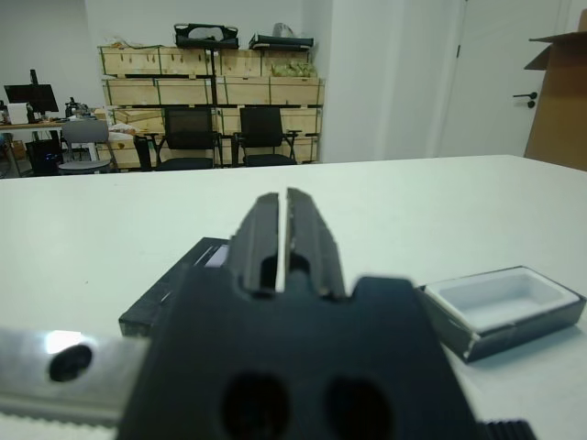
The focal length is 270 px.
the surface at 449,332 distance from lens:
16.0 cm
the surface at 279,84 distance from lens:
270.0 cm
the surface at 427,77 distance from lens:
267.2 cm
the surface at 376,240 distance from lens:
29.9 cm
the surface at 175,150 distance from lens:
254.3 cm
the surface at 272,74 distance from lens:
274.7 cm
